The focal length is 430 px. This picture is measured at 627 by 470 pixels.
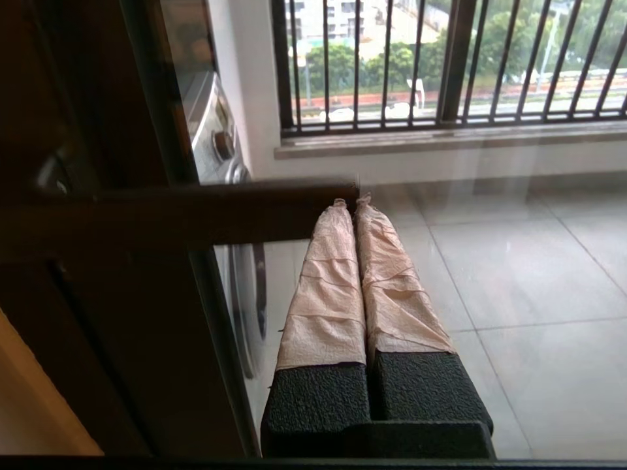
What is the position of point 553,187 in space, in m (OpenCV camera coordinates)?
(1.173, -0.235, 2.071)

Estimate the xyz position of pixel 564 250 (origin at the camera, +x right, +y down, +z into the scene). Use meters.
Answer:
(1.067, 0.068, 1.795)

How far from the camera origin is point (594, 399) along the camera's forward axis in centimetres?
126.4

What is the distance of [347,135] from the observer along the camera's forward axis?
196.6 cm

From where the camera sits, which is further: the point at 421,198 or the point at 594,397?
the point at 421,198

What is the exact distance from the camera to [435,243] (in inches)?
72.47

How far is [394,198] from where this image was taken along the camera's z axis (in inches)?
79.32

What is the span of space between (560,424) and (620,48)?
160.4cm

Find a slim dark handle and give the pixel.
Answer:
(170, 216)

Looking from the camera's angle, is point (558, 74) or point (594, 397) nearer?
point (594, 397)

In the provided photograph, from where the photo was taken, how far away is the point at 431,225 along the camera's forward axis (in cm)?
194.0

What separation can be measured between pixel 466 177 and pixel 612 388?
1.04 m

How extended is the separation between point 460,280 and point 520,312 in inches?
9.42

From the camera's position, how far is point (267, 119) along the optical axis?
179.4 centimetres

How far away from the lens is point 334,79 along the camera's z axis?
5.961ft

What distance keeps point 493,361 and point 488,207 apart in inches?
35.50

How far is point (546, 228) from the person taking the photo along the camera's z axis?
191.5 cm

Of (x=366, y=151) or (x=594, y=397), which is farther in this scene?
(x=366, y=151)
